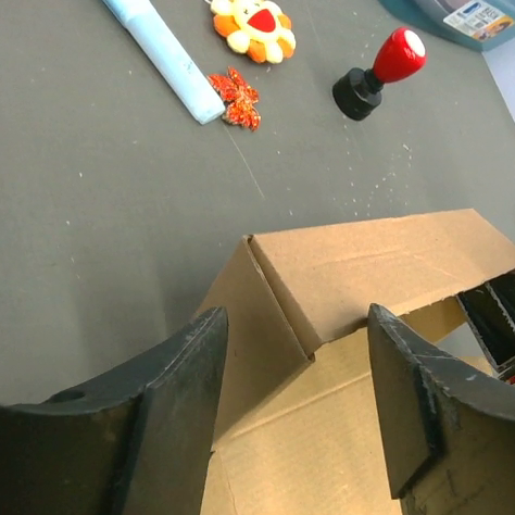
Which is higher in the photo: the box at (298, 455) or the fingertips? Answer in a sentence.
In the photo, the fingertips appear higher than the box at (298, 455).
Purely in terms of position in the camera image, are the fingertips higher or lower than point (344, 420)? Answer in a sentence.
In the camera image, the fingertips appear higher than point (344, 420).
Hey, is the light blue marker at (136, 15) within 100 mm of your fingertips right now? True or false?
False
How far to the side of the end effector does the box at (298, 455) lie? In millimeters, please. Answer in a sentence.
I need to move sideways to line up with the box at (298, 455), and the move is 2 mm right.
